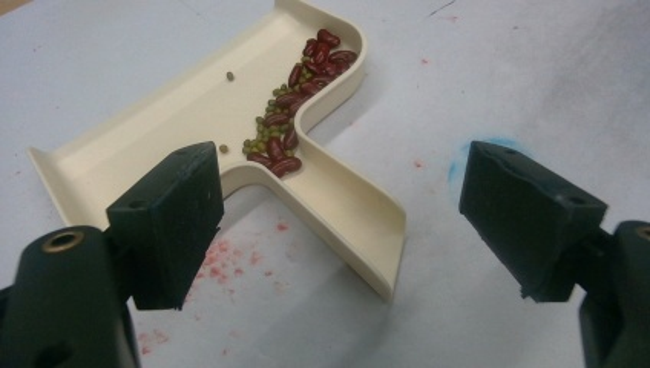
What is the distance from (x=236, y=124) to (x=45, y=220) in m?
0.108

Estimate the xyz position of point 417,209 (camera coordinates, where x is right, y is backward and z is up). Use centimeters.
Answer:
(4.0, -14.5, -1.1)

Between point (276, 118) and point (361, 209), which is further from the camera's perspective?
point (276, 118)

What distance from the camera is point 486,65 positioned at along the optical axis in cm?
18.4

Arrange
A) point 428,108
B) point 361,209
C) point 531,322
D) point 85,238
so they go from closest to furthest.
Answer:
point 85,238 → point 531,322 → point 361,209 → point 428,108

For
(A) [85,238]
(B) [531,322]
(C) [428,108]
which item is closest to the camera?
(A) [85,238]

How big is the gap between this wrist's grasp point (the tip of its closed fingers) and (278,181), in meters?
0.046

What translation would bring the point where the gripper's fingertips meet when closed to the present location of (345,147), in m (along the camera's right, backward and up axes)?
(0.006, -0.060, 0.014)

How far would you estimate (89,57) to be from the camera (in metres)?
0.239

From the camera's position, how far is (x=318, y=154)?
157 millimetres

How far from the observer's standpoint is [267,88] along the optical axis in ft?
0.645

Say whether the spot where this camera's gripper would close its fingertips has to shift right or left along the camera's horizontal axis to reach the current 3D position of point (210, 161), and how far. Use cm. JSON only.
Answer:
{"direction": "left", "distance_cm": 3.7}

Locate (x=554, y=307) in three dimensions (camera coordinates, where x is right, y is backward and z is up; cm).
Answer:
(8.3, -11.9, -4.4)

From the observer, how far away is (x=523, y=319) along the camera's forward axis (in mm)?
118

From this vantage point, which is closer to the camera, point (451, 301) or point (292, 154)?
point (451, 301)

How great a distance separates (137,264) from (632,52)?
0.799ft

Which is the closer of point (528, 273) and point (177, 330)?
point (528, 273)

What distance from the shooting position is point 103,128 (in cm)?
19.6

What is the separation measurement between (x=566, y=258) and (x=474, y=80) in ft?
0.434

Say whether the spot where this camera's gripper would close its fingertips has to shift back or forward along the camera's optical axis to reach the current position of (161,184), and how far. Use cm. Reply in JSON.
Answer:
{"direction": "back", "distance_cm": 3.1}

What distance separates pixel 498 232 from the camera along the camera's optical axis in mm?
89

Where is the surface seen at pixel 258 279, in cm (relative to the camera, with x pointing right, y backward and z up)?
(-2.8, -13.8, -4.0)

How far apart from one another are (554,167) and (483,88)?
5.5 centimetres

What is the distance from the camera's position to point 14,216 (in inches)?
6.77

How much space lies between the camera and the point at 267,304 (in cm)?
13.2

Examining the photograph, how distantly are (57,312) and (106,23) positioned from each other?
287 mm

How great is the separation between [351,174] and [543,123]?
9.8 centimetres
